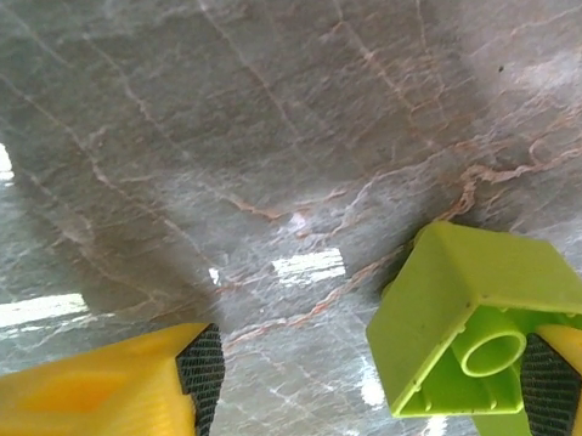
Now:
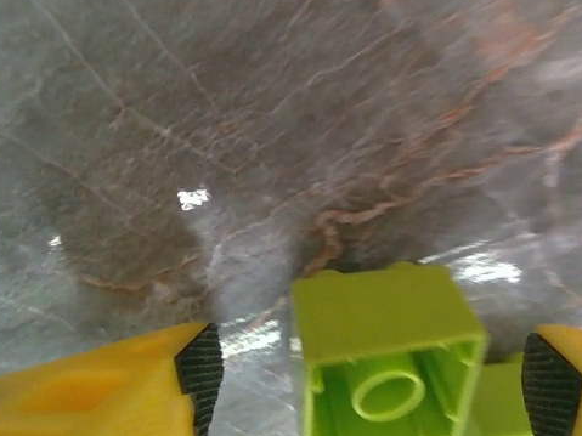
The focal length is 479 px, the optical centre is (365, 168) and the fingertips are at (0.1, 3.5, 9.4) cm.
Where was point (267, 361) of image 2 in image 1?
[361, 309]
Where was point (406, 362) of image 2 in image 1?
[523, 324]
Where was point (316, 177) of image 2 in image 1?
[480, 130]
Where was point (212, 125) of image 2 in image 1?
[412, 57]
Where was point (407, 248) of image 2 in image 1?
[524, 214]
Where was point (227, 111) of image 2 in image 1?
[432, 45]
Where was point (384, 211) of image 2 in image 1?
[521, 174]
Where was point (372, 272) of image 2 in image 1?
[495, 232]
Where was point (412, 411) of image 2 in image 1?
[500, 372]
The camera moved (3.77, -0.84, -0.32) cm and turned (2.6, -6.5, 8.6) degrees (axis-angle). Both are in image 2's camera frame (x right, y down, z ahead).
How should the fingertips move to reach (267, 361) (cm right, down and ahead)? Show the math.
Same point in image 1: (361, 309)
Lens distortion: small
Corrected for the turn = (361, 309) rotated by (-2.6, 6.5, -8.6) degrees = (439, 329)
Shift in x = 439 − 267 = 172 px
Pixels from centre = 439 − 365 = 74 px
Depth = (focal length × move right − pixels from centre × move ahead) ÷ shift = (479 × 3.77 − 74 × (-0.32)) ÷ 172 = (1805.83 − (-23.68)) ÷ 172 = 1829.51 ÷ 172 = 10.6 cm
Right of the camera = (x − centre x) × depth ÷ focal length = (267 − 365) × 10.6 ÷ 479 = -2.2 cm
Down from the camera = (y − centre y) × depth ÷ focal length = (361 − 168) × 10.6 ÷ 479 = 4.3 cm
From the fingertips = (right, down, depth) − fingertips = (-2.2, 4.3, 10.6) − (0.1, 3.5, 9.4) = (-2.3, 0.8, 1.2) cm
Between the fingers? maybe
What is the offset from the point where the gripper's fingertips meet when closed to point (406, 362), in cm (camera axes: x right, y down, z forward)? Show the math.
Same point in image 1: (523, 324)
Lens distortion: small
Corrected for the turn = (523, 324) rotated by (-2.6, 6.5, -8.6) degrees = (614, 325)
Shift in x = 614 − 406 = 208 px
Pixels from centre = 614 − 365 = 249 px
Depth = (focal length × move right − pixels from centre × move ahead) ÷ shift = (479 × 3.77 − 249 × (-0.32)) ÷ 208 = (1805.83 − (-79.68)) ÷ 208 = 1885.51 ÷ 208 = 9.1 cm
Right of the camera = (x − centre x) × depth ÷ focal length = (406 − 365) × 9.1 ÷ 479 = 0.8 cm
Down from the camera = (y − centre y) × depth ÷ focal length = (362 − 168) × 9.1 ÷ 479 = 3.7 cm
From the fingertips = (right, down, depth) − fingertips = (0.8, 3.7, 9.1) − (0.1, 3.5, 9.4) = (0.7, 0.2, -0.3) cm
Between the fingers? yes
